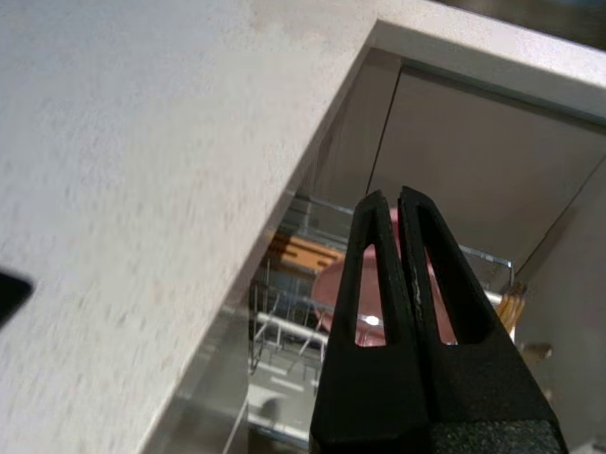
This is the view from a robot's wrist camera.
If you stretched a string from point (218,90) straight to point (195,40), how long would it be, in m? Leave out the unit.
0.085

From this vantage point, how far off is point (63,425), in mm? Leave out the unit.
241

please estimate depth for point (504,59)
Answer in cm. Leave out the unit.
55.1

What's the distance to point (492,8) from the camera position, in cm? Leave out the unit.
101.4

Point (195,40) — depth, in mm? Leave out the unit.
468

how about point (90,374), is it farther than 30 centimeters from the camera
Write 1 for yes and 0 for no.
0

